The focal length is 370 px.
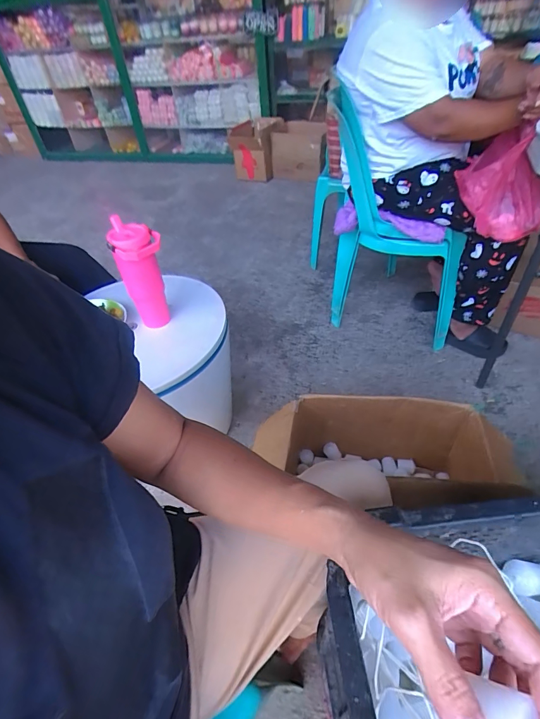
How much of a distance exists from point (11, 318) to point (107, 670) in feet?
0.64

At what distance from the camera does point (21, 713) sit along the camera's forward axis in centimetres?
16.4

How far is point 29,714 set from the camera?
16.6 cm

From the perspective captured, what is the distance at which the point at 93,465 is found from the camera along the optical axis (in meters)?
0.23

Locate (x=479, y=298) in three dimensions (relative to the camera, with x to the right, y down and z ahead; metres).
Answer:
(0.655, -0.191, 1.156)

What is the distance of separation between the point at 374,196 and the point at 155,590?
1176 millimetres

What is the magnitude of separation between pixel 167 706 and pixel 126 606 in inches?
3.45

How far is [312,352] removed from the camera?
144.1cm

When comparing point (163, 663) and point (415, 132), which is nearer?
point (163, 663)

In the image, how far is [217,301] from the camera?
41.02 inches

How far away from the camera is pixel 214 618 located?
414mm

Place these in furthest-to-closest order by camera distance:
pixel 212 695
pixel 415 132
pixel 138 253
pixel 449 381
pixel 449 381, pixel 415 132, pixel 138 253, pixel 212 695

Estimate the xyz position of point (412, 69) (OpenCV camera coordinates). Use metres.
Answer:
(0.341, -0.695, 0.885)

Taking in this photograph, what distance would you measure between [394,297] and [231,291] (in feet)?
2.69

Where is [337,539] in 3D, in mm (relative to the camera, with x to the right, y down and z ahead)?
(46, 123, 252)

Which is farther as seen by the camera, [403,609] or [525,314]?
[525,314]

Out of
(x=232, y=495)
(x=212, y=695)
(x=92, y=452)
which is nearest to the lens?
(x=92, y=452)

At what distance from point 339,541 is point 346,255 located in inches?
47.10

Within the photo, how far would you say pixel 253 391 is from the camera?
1.31 meters

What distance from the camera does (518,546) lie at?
430 mm

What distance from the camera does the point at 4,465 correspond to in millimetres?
181

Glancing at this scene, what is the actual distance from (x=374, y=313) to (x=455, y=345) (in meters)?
0.36

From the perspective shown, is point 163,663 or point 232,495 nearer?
point 163,663
